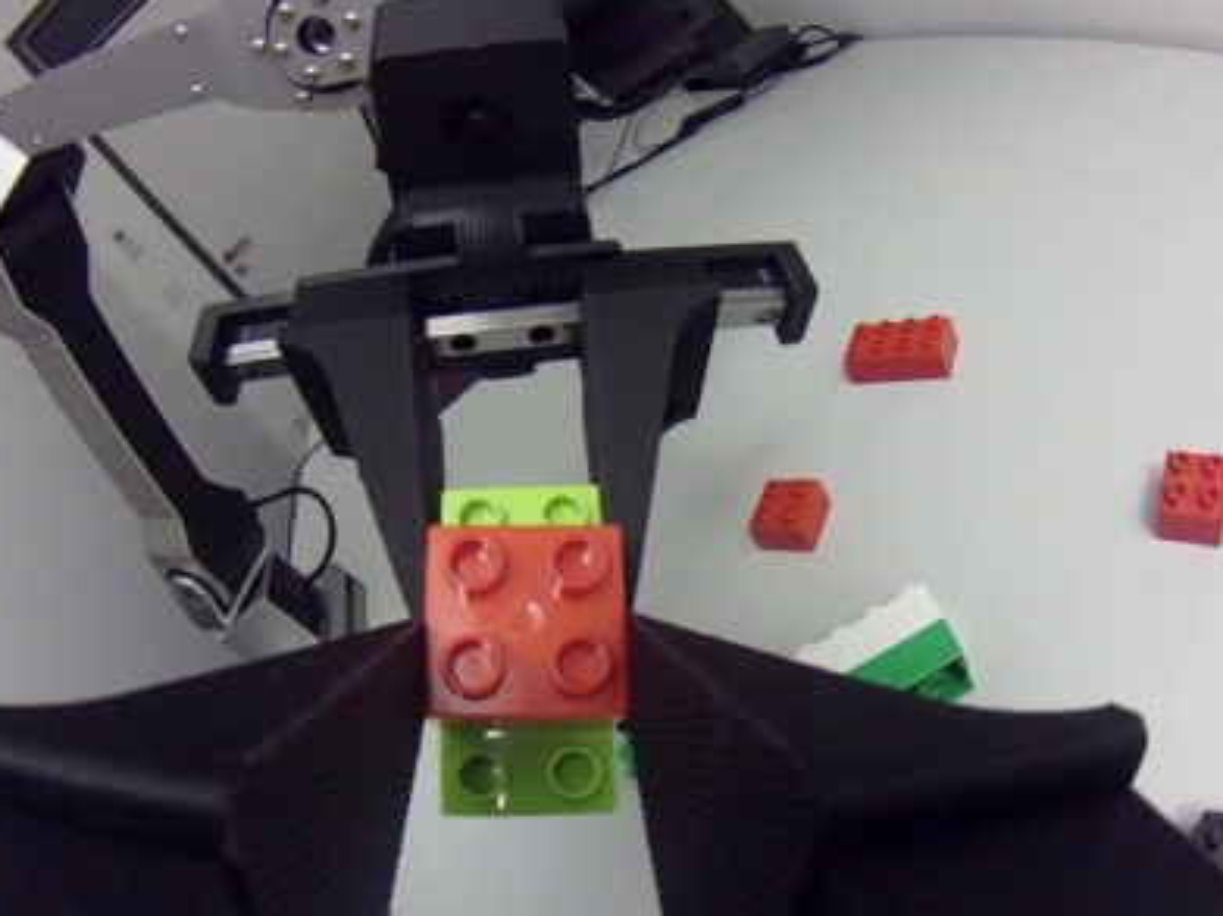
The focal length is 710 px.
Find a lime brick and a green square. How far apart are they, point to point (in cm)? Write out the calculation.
Lime brick: at (489, 501), depth ≈ 13.4 cm
Green square: at (517, 767), depth ≈ 12.0 cm
Offset in the image plane ≈ 4.8 cm
Depth offset = 13.4 − 12.0 = 1.4 cm
Straight-line distance = √(offset in the image plane² + depth offset²) = √(4.8² + 1.4²) = 5.0 cm
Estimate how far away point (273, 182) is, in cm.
251.9
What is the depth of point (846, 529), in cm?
32.6
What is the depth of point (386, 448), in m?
0.142
